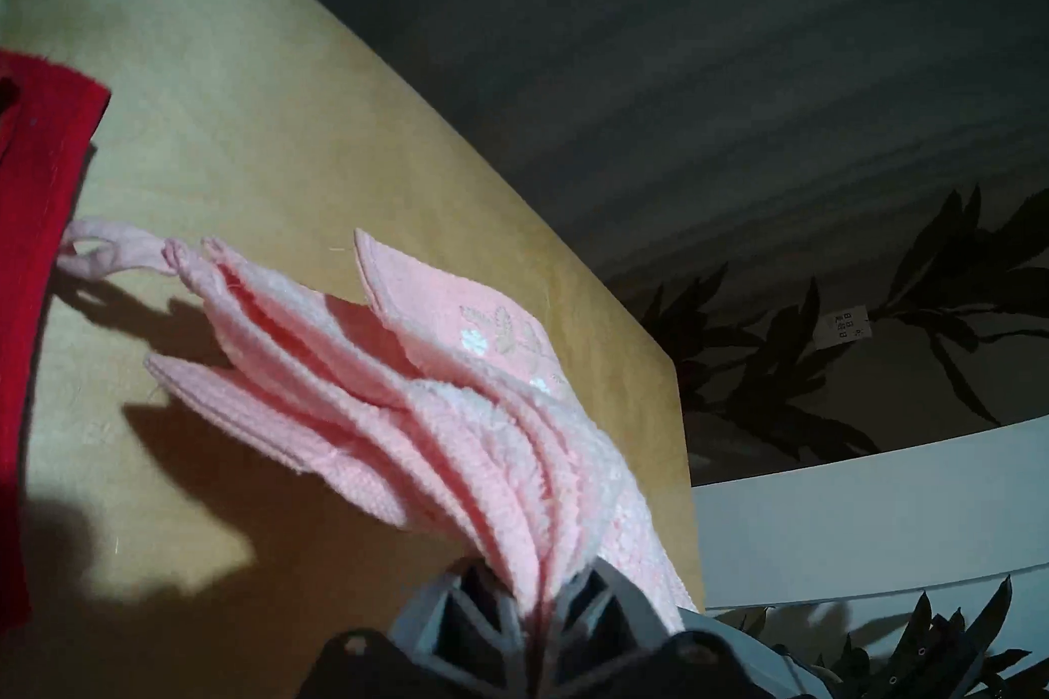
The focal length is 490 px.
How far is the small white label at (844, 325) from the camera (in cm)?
109.2
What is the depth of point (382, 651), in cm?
7.6
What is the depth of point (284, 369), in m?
0.121
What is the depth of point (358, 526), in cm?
21.3
